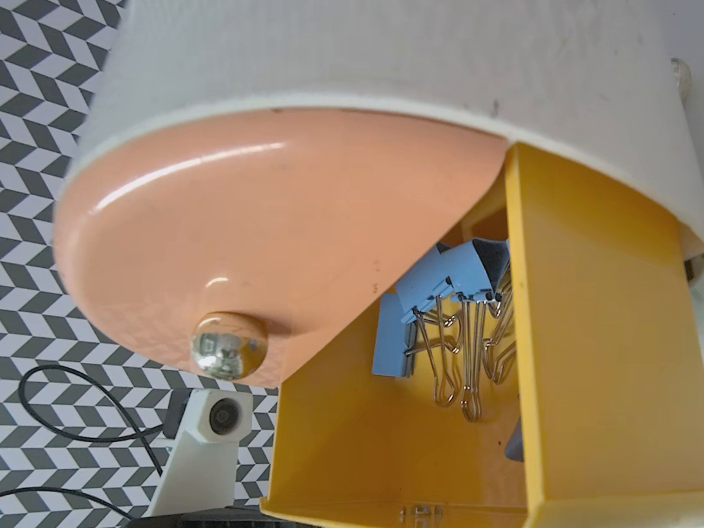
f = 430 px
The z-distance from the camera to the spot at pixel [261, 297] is 12.2 cm.
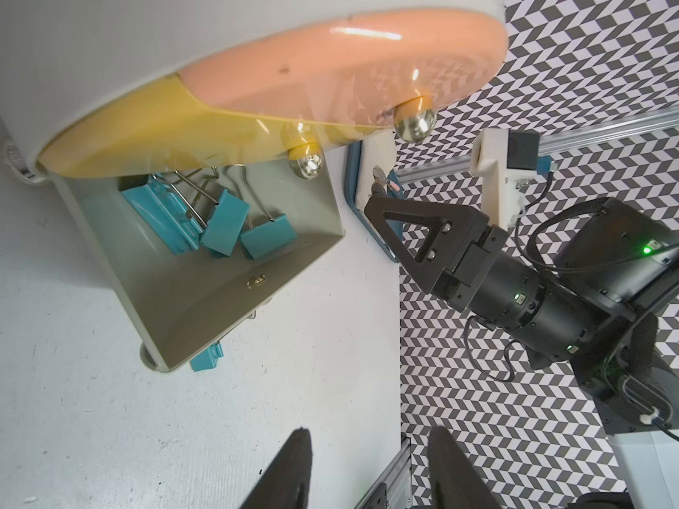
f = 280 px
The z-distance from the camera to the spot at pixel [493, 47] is 10.9 cm.
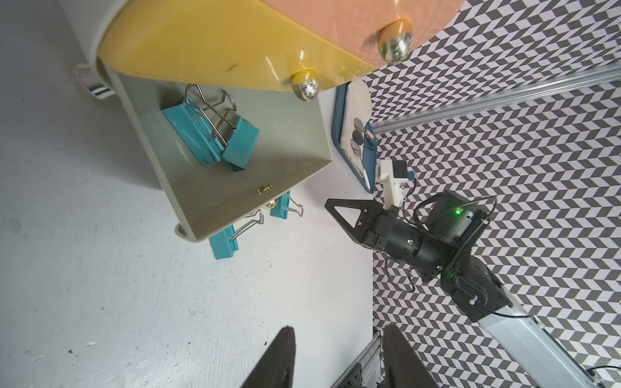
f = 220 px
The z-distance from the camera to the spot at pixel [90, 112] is 16.8 cm.
